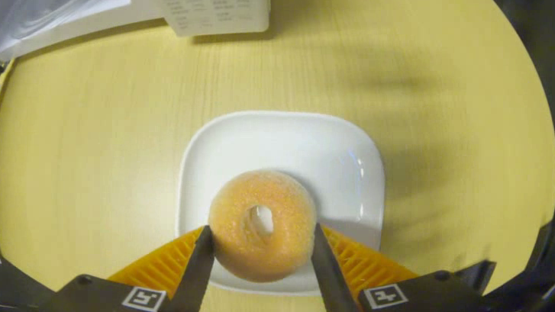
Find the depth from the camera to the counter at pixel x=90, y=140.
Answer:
17 centimetres.
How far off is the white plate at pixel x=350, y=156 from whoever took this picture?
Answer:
17 centimetres.
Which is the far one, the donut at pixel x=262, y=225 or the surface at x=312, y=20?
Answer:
The surface at x=312, y=20.
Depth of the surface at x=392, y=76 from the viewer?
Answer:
18 centimetres.
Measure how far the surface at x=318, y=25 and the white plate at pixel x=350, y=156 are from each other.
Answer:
14 centimetres.
